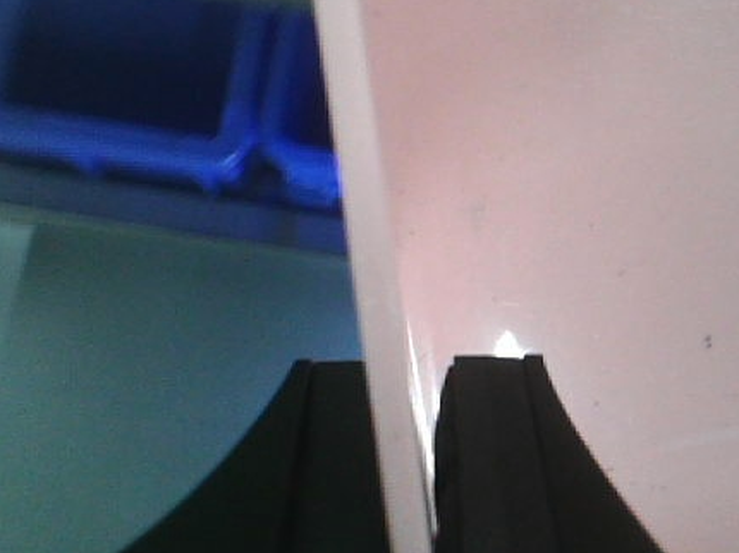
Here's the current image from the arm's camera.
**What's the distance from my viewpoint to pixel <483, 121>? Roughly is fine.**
19 cm

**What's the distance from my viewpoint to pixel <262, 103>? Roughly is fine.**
64 cm

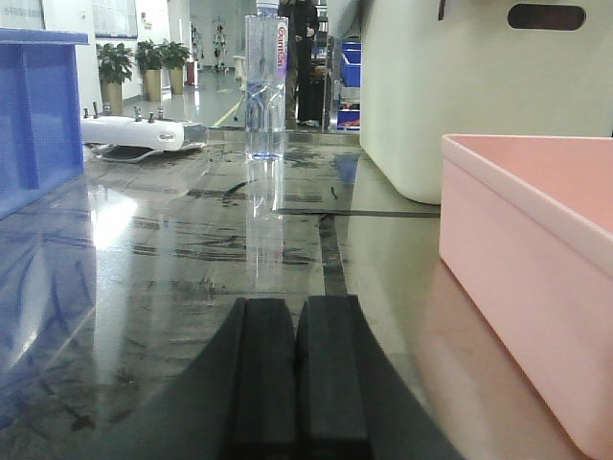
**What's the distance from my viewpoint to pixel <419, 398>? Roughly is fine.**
24 cm

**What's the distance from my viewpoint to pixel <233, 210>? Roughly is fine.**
49 cm

